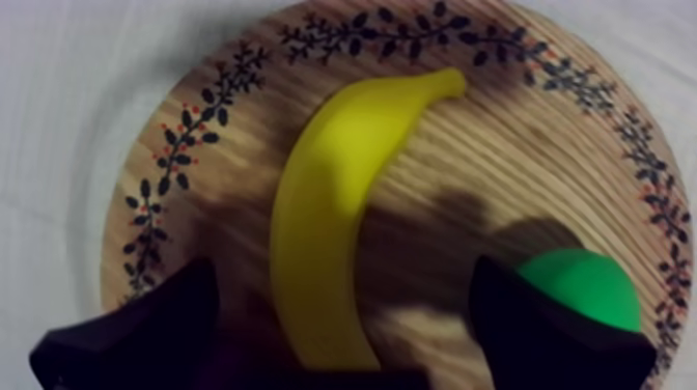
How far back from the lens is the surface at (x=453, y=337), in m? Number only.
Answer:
0.173
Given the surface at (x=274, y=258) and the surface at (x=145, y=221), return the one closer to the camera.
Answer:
surface at (x=274, y=258)
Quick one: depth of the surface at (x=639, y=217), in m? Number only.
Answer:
0.158
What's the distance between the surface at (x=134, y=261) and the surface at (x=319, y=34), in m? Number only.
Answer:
0.131
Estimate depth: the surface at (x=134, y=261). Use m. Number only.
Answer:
0.165
